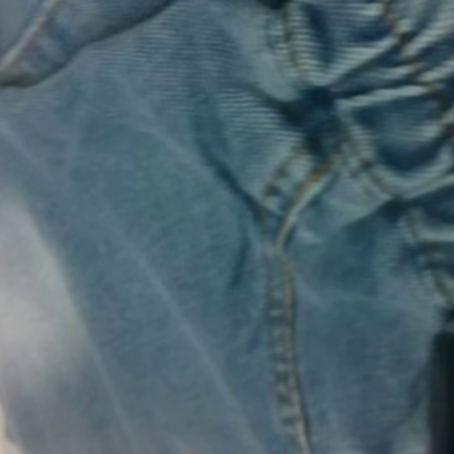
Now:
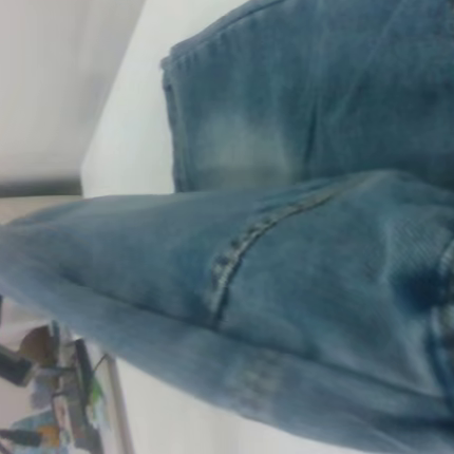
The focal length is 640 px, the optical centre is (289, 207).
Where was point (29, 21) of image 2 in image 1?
out of view
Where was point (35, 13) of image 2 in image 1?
out of view
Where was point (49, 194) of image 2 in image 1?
out of view
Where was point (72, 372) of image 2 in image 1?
out of view
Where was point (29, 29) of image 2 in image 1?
out of view
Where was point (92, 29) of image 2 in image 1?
out of view
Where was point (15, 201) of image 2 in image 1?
out of view
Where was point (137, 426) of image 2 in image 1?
out of view
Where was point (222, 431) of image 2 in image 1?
out of view
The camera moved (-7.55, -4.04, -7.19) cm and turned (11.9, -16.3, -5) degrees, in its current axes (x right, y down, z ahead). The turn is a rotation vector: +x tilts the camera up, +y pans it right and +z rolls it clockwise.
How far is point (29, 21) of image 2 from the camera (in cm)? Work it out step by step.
Same point in image 1: out of view, so can't triangulate
Depth: about 69.9 cm
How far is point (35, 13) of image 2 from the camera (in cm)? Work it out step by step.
Same point in image 1: out of view, so can't triangulate
Depth: about 68.8 cm
